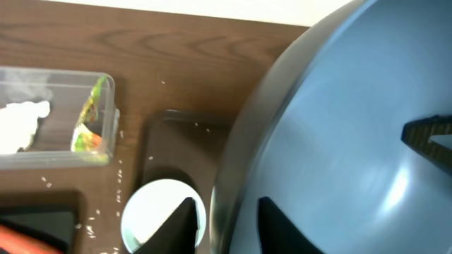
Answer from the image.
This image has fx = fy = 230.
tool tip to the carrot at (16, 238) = 377 mm.
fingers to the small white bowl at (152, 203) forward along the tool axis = 207 mm.
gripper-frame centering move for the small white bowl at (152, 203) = Left 121 mm and down 201 mm.
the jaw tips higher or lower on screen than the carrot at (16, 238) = Higher.
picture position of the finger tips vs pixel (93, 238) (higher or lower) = Higher.
